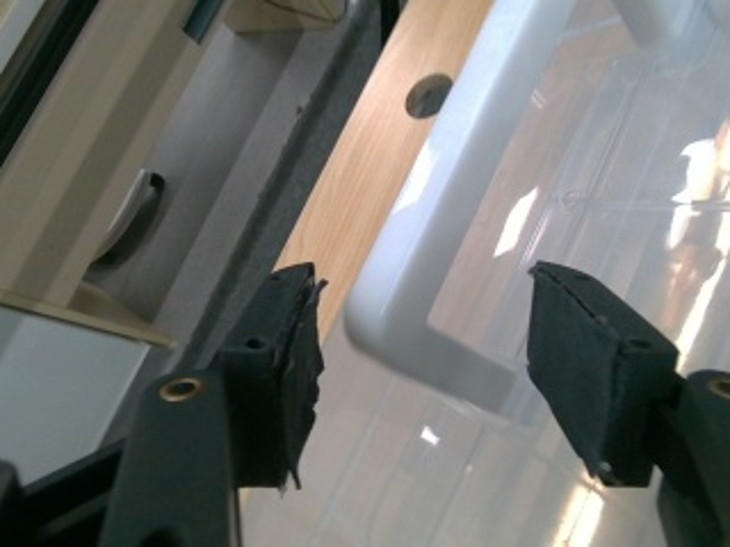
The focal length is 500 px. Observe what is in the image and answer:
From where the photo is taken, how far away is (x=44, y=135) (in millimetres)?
1122

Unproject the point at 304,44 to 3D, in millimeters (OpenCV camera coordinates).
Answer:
(-201, -765, 1646)

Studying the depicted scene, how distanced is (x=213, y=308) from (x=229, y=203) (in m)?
0.344

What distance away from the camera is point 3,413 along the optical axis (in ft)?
3.897

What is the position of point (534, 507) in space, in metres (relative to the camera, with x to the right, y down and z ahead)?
(0.102, 0.140, 0.294)

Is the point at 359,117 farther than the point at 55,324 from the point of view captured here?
No

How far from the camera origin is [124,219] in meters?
1.721

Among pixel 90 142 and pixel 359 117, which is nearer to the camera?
pixel 359 117

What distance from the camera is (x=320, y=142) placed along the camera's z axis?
4.723ft

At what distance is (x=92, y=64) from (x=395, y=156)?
102.8 cm

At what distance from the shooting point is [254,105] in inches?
66.06

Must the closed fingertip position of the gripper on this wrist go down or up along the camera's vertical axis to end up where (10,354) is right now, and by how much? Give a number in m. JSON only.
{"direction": "down", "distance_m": 0.182}

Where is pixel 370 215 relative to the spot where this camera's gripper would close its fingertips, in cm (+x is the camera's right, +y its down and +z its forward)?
(-0.6, -6.0, 33.5)

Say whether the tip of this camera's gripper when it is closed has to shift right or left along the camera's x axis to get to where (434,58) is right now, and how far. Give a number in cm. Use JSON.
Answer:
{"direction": "right", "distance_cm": 5.6}

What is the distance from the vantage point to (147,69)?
123.9 centimetres

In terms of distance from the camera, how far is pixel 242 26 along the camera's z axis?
1.844m

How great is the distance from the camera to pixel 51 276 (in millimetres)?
1213

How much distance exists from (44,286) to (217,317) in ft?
1.397

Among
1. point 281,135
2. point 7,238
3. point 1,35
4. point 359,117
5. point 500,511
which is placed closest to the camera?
point 500,511

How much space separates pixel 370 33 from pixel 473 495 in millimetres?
1457

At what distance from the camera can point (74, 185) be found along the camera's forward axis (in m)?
1.191

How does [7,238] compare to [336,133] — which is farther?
[336,133]

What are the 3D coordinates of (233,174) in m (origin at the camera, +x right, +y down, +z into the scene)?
(-0.423, -0.321, 1.606)

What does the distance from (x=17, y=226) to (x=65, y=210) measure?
10.4cm

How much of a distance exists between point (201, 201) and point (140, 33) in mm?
563

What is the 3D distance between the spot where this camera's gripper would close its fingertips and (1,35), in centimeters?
126.2

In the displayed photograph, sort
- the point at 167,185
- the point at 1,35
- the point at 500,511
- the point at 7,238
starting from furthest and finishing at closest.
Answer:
the point at 167,185
the point at 7,238
the point at 1,35
the point at 500,511
